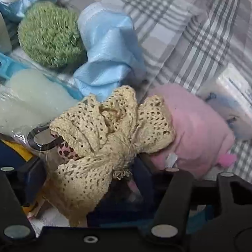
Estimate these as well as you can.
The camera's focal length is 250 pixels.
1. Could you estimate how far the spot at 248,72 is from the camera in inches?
Approximately 11.2 in.
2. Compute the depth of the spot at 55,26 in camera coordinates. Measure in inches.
Approximately 6.9 in.
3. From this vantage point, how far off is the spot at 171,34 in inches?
Approximately 10.5 in.
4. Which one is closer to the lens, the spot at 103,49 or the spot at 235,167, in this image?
The spot at 103,49.
